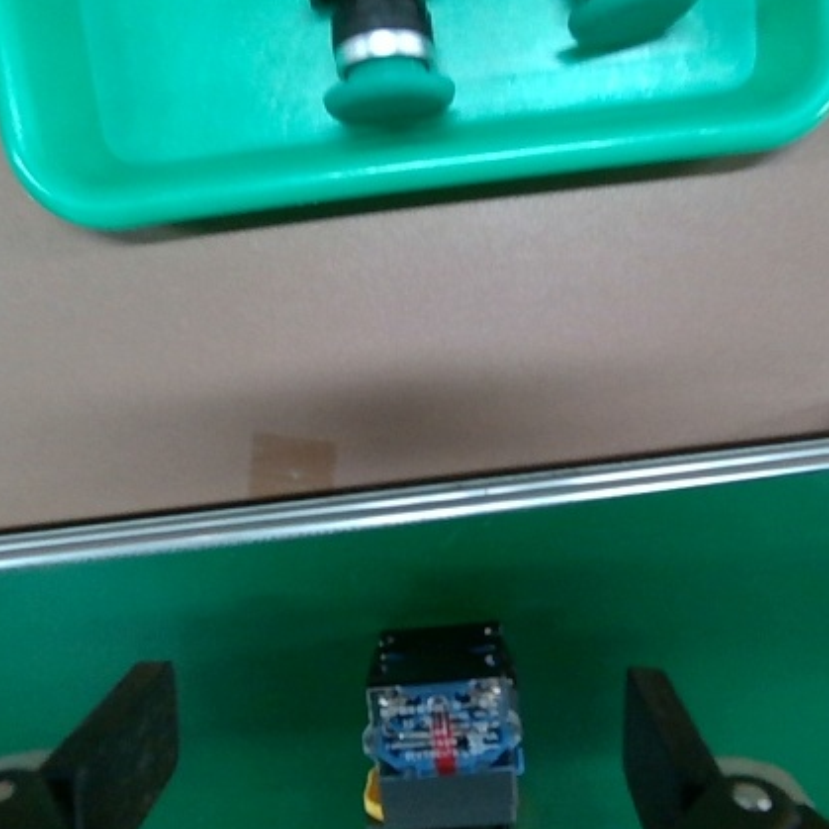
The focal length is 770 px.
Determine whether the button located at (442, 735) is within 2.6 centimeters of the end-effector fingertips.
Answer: yep
